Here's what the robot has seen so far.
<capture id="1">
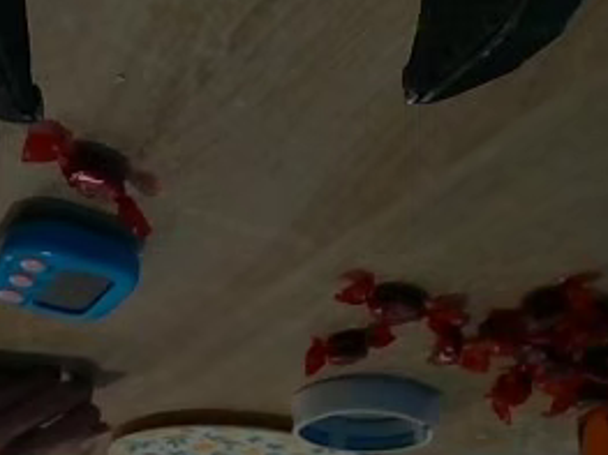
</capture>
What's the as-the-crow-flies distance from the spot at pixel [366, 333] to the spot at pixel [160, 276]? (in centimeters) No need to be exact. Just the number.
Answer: 11
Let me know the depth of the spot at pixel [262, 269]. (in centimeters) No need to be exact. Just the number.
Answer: 41
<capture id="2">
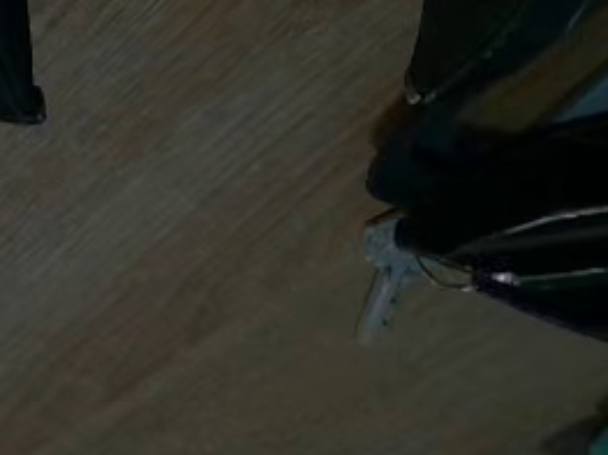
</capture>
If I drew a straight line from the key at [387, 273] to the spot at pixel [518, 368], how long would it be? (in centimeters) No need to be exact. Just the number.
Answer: 8
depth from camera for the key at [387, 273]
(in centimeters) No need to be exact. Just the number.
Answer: 23
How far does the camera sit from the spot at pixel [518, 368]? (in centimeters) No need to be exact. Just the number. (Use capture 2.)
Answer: 28
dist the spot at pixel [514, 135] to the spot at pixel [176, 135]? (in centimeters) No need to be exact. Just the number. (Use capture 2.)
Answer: 7
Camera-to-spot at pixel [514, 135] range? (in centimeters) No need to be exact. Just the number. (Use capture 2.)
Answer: 19
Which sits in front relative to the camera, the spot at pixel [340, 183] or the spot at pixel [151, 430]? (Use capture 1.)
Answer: spot at pixel [340, 183]
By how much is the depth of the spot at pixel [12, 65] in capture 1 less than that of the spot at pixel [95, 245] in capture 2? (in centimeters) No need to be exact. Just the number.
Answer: 10
